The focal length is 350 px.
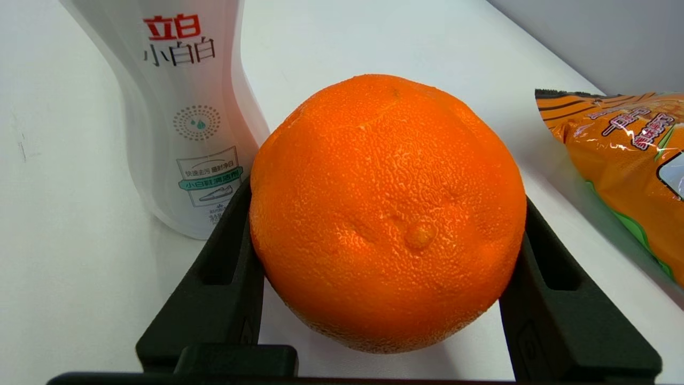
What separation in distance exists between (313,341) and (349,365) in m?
0.02

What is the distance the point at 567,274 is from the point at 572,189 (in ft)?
0.53

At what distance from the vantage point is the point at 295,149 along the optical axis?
3.26 inches

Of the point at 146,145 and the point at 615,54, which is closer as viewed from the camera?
the point at 146,145

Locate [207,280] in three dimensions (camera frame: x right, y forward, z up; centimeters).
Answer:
(-2.7, 8.7, -1.9)

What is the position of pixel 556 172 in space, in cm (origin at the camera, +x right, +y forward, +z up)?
(15.8, 21.4, 2.1)

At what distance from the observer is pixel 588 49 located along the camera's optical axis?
271 mm

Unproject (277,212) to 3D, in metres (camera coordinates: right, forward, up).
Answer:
(-0.008, 0.083, -0.002)

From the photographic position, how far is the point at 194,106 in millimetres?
101

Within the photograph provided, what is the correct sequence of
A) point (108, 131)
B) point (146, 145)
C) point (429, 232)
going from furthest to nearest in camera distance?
point (108, 131), point (146, 145), point (429, 232)

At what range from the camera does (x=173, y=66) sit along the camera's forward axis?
9.0 cm

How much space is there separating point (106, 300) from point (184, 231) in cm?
4.3

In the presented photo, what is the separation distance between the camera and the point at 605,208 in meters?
0.20

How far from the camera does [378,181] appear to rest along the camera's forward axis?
0.243 feet

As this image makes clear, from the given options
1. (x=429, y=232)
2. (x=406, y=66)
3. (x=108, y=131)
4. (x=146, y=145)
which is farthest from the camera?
(x=406, y=66)

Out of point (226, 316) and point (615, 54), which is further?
point (615, 54)

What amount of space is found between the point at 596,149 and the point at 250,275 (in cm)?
18.4

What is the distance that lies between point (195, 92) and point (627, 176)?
201mm

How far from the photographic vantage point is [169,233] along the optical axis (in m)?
0.16

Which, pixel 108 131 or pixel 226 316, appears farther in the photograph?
pixel 108 131

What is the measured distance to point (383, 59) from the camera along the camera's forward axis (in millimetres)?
255

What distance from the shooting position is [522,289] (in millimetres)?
86
